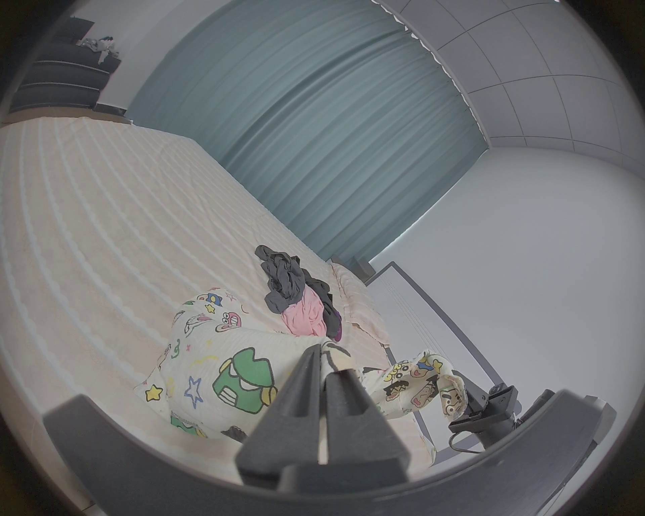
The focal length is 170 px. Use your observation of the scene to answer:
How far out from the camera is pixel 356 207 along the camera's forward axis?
5.474ft

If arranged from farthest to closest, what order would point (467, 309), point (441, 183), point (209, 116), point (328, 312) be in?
1. point (441, 183)
2. point (209, 116)
3. point (467, 309)
4. point (328, 312)

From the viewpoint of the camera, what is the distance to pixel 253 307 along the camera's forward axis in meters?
0.461

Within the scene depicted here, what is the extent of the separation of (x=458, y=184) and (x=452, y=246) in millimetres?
981

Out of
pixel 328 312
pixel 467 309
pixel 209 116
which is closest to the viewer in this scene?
pixel 328 312

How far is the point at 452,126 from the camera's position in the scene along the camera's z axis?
1.353m

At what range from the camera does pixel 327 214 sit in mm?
1668

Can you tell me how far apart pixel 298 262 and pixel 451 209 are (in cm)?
168.0

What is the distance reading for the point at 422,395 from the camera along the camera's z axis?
0.177 metres

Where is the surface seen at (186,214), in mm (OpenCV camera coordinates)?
(-442, -140, 473)

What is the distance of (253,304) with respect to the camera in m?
0.471

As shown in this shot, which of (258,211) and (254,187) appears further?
(254,187)

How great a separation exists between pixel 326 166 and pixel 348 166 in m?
0.208

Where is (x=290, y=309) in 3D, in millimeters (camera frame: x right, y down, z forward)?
(-98, 166, 535)

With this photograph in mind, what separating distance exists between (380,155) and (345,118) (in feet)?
1.562

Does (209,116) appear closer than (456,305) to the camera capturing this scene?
No

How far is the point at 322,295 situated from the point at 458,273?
1.032 meters

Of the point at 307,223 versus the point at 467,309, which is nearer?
the point at 467,309

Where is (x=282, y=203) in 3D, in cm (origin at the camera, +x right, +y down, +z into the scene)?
(-36.5, -50.8, 157.4)

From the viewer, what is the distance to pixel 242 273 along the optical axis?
523 mm

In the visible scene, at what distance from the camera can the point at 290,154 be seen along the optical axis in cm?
139.6

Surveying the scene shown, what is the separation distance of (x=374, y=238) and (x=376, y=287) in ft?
1.864

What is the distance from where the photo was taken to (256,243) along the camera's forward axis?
2.471 feet
